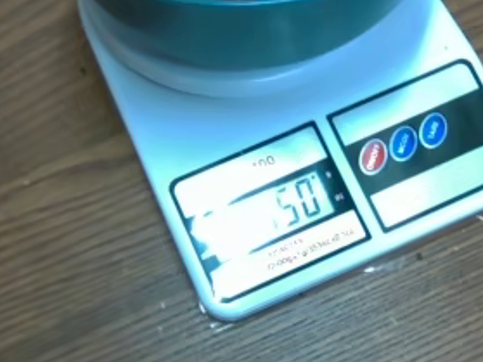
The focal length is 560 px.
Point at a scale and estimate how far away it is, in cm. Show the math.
Location: (328, 156)
Edge pixels: (142, 162), (457, 27)
Apparent span = √((457 - 142)² + (162 - 27)²) = 343 px
Actual span ≈ 15.0 cm
Depth = focal length · actual span / apparent span = 560 · 15.0 / 343 = 24.5 cm
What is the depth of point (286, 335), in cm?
23.5
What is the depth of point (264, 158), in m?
0.23
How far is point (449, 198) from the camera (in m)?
0.23
